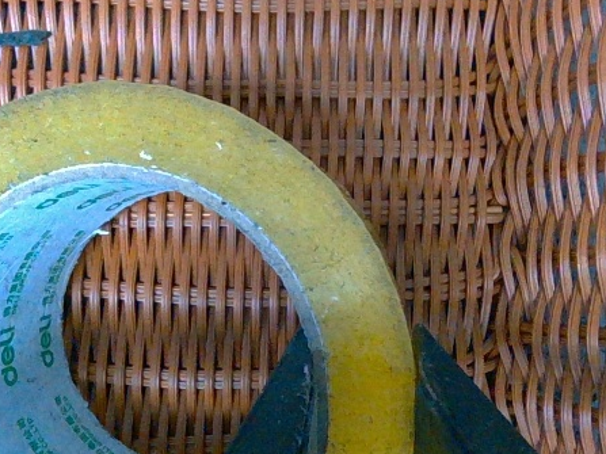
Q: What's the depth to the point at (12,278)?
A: 0.118 m
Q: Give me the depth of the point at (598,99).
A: 0.131 m
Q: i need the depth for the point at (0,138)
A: 0.094 m
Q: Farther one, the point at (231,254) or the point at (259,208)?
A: the point at (231,254)
